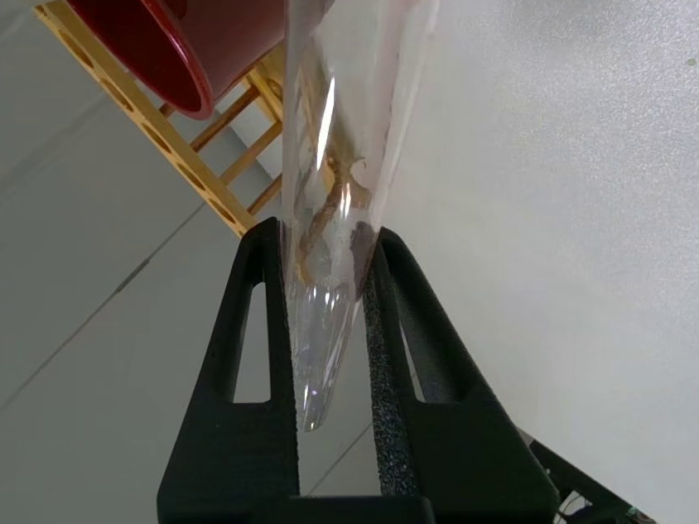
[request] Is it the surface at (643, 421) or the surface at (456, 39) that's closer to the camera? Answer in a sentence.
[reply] For the surface at (643, 421) versus the surface at (456, 39), closer to the camera is the surface at (456, 39).
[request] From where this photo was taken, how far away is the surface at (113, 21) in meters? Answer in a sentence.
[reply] The range from the camera to the surface at (113, 21) is 0.172 m.
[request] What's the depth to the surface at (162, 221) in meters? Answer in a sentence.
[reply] The surface at (162, 221) appears at a camera distance of 0.520 m.
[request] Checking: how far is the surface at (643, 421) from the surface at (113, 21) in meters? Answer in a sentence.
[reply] As the crow flies, the surface at (643, 421) to the surface at (113, 21) is 0.373 m.
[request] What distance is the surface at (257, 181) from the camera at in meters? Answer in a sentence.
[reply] The surface at (257, 181) is at a depth of 0.568 m.
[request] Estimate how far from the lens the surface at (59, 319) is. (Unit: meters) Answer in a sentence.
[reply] In this image, the depth of the surface at (59, 319) is roughly 0.489 m.
